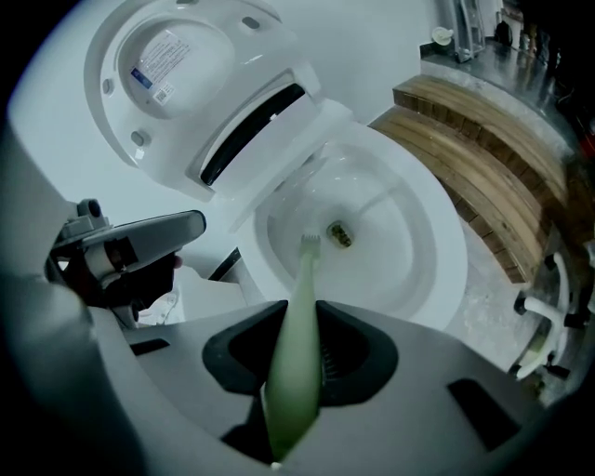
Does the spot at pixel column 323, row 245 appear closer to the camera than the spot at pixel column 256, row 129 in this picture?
No.
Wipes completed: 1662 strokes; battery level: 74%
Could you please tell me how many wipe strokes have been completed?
1662 strokes
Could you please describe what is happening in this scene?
A gripper is holding a long green brush over an open white toilet, with the brush head inside the bowl. Another gripper-like device is visible on the left, and curved-looking wooden steps or shelves are on the right. The view is rounded and dark at the corners, as through a wide-angle lens.
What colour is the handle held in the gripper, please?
Light green
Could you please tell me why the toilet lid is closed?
It isn't closed; the lid is up.
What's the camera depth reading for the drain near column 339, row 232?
490 mm.
